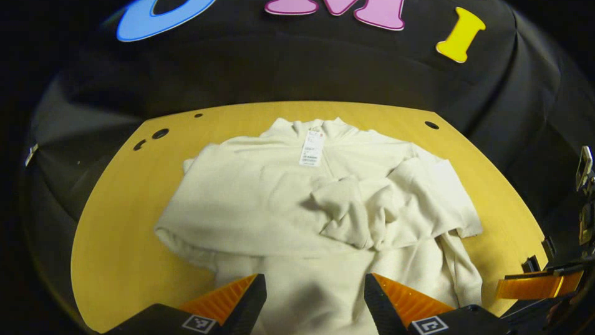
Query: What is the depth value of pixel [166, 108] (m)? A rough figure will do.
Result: 0.52 m
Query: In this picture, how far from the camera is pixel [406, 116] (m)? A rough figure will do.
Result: 0.59 m
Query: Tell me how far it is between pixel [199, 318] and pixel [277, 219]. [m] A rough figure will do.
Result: 0.21 m
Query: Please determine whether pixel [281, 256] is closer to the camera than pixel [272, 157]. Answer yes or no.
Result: Yes
